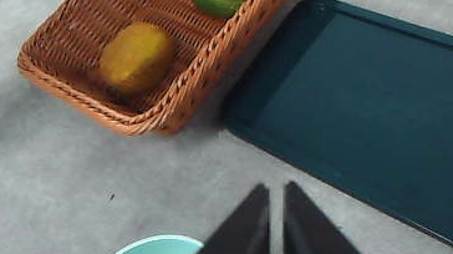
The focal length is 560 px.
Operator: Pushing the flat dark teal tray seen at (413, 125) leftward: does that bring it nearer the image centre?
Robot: yes
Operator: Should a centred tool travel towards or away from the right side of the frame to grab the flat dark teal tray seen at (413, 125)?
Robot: towards
